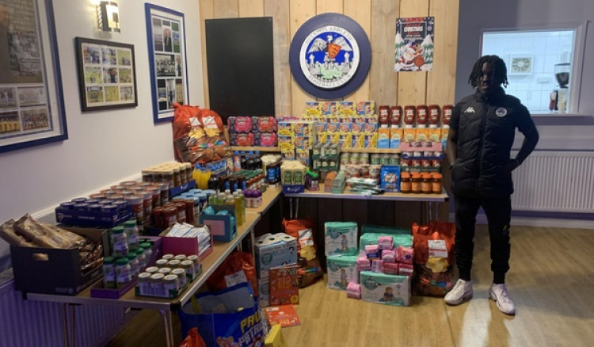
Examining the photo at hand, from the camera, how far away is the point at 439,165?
12.0 feet

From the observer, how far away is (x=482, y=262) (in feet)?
13.6

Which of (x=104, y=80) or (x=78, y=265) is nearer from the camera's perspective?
(x=78, y=265)

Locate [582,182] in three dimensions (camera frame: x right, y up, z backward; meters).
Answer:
(2.97, -0.09, -4.88)

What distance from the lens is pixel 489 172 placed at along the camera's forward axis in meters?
3.10

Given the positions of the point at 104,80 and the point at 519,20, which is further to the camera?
the point at 519,20

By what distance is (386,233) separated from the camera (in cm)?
379

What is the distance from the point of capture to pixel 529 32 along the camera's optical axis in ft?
16.1

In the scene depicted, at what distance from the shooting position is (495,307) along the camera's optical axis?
3.32 m

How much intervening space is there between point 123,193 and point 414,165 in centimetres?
218

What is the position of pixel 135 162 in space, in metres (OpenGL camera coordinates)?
(-1.10, 0.07, -3.21)

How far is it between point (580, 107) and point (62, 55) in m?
4.77

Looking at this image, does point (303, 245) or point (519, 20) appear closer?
point (303, 245)

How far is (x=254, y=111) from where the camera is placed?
4273mm

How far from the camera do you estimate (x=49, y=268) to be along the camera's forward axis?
6.82ft

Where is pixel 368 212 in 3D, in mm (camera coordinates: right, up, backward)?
(651, -356, -4266)

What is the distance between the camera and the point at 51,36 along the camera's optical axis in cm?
240

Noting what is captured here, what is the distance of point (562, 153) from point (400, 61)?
2212mm

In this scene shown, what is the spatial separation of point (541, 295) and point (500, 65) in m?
1.75

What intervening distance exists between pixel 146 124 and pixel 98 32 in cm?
74

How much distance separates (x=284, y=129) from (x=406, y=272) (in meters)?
1.54

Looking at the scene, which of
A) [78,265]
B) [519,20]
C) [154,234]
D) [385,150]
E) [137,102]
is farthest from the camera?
[519,20]

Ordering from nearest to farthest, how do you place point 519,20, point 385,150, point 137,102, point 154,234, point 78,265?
1. point 78,265
2. point 154,234
3. point 137,102
4. point 385,150
5. point 519,20
